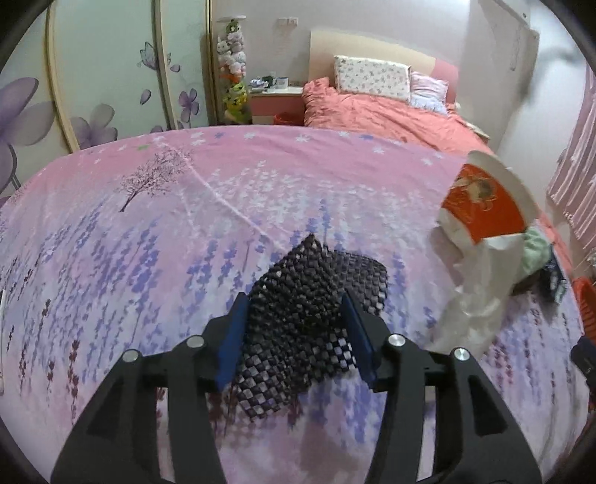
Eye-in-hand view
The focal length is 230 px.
Is the point at column 420, row 67 more remote from the camera than the point at column 186, row 135?
Answer: yep
Now determine: the point at column 267, row 401 or the point at column 439, row 112, which is farther from the camera?
Answer: The point at column 439, row 112 is the more distant one.
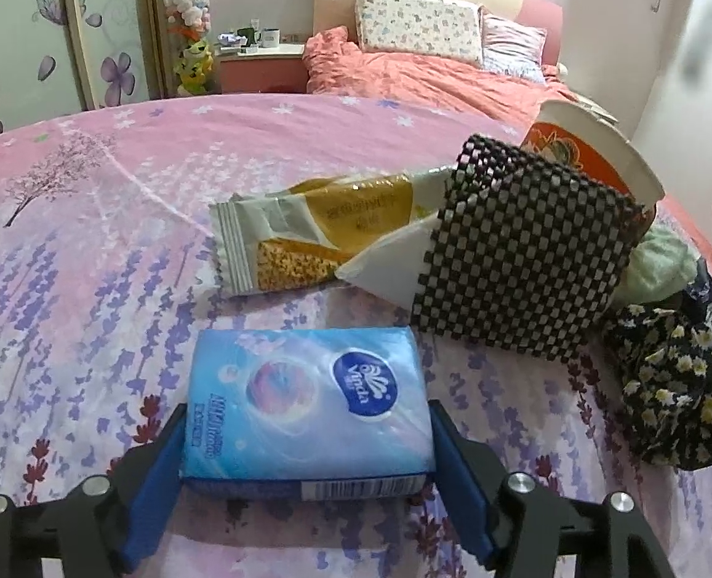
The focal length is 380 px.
Is the point at column 376, row 248 more remote from the camera than the point at column 116, row 170?
Answer: nope
